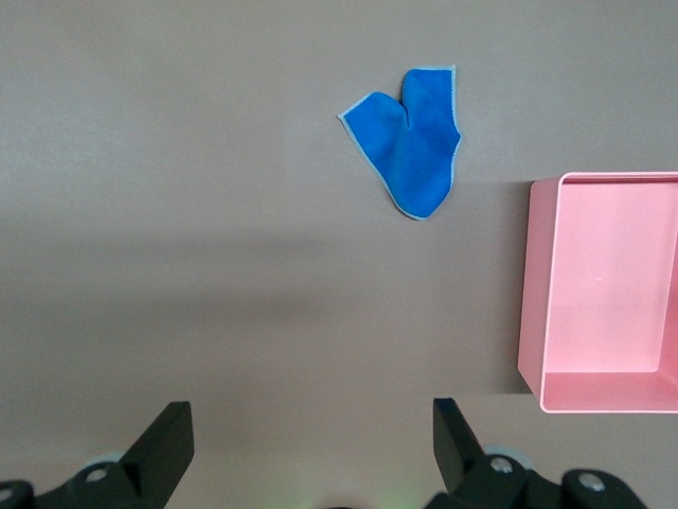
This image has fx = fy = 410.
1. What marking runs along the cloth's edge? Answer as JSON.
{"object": "cloth", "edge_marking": "light blue stitching"}
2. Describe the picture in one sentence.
A crumpled blue cloth and an empty pink bin sit on a plain grey surface, with two black gripper fingers at the bottom edge.
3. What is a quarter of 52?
It's 13
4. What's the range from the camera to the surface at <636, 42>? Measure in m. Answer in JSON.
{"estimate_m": 0.560}
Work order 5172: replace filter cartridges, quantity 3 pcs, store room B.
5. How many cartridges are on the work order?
3 pcs
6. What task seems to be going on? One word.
Tidying
